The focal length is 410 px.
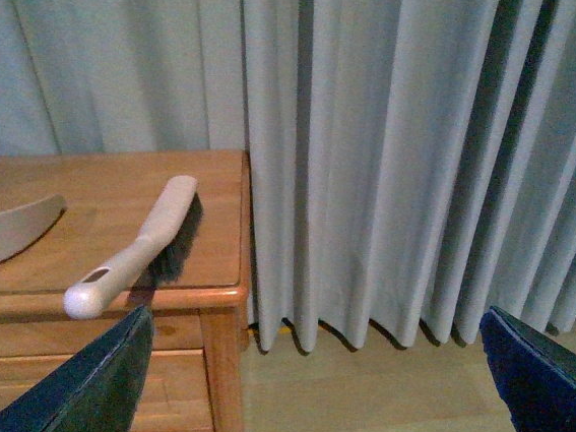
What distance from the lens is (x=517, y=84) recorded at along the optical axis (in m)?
0.72

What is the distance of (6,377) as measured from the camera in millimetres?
452

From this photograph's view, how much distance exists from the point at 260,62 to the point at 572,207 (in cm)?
72.9

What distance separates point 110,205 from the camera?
55.6cm

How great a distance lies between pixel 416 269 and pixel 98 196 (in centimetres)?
66.6

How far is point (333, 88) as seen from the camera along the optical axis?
0.70 metres

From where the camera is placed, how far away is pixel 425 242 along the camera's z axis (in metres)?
0.86

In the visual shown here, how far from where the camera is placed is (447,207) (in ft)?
2.86

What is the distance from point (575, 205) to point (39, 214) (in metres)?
0.99

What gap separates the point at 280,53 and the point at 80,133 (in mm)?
400

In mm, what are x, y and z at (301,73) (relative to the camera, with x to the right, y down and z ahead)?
(23, -247, 710)

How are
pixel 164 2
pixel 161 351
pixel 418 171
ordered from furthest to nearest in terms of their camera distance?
pixel 418 171 > pixel 164 2 > pixel 161 351

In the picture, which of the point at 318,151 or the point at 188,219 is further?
the point at 318,151

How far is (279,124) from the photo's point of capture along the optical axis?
0.74 metres

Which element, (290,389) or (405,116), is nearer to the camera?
(405,116)

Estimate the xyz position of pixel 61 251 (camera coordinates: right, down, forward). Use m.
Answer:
(-0.256, 0.040, 0.449)

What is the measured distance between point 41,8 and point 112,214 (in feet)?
1.27

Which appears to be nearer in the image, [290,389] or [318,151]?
[318,151]

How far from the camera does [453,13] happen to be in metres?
0.68

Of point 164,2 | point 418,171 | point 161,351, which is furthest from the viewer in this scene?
point 418,171

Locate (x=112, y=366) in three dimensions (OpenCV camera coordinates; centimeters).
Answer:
(-3.5, 3.0, 7.9)

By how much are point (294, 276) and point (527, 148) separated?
54.1cm

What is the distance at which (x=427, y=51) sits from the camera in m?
0.71
